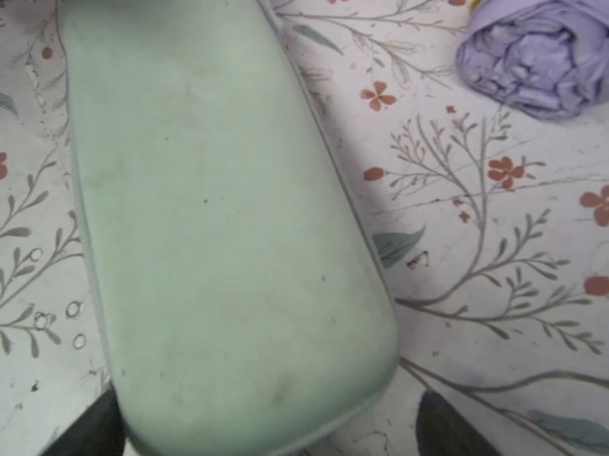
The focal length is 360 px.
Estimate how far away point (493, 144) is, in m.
0.147
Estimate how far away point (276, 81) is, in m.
0.118
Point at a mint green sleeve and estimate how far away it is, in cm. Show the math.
Location: (223, 206)
Endpoints: (83, 242), (337, 167)
Apparent span = sqrt((337 - 83)^2 + (242 - 167)^2) = 265 px
Actual span: about 7.7 cm
Distance from the camera = focal length * actual span / apparent span = 360 * 7.7 / 265 = 10.5 cm
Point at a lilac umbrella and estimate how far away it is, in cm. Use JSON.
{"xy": [588, 4], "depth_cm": 11.5}
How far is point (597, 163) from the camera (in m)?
0.140
